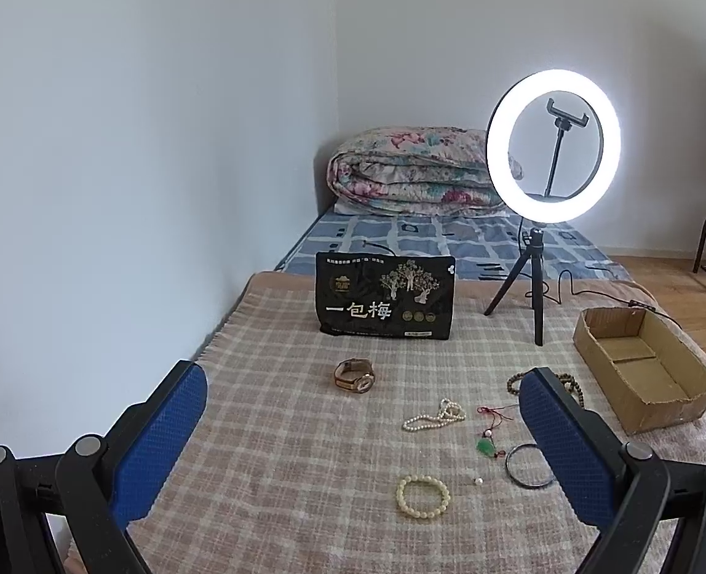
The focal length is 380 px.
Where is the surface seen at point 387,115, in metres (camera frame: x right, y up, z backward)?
(0.165, 0.824, -1.699)

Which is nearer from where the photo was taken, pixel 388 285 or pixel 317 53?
pixel 388 285

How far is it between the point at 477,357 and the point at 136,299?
1.739 feet

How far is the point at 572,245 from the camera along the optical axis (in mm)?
1120

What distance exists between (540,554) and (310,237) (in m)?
1.11

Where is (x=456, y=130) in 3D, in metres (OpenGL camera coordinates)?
(0.402, 0.601, -1.342)

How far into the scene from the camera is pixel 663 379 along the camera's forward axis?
46.3cm

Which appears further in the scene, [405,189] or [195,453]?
[405,189]

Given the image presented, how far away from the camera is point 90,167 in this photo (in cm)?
34.9

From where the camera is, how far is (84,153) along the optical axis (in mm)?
336

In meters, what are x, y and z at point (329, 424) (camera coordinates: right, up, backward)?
(-0.030, -0.182, -0.477)

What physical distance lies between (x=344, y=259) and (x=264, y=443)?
0.33m

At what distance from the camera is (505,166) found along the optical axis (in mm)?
527

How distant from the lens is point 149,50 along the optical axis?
1.320 ft

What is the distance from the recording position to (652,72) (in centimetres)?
132.5

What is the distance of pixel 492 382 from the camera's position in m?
0.54

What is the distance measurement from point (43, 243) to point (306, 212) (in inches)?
40.94

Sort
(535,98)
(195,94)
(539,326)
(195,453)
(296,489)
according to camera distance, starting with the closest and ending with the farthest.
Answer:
(296,489) → (195,453) → (535,98) → (195,94) → (539,326)

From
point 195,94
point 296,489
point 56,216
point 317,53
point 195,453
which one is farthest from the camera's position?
point 317,53

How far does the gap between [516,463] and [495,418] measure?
8.3 cm

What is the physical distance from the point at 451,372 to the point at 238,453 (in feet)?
1.09

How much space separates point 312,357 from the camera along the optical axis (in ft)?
2.01

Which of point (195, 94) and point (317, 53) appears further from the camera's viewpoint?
point (317, 53)
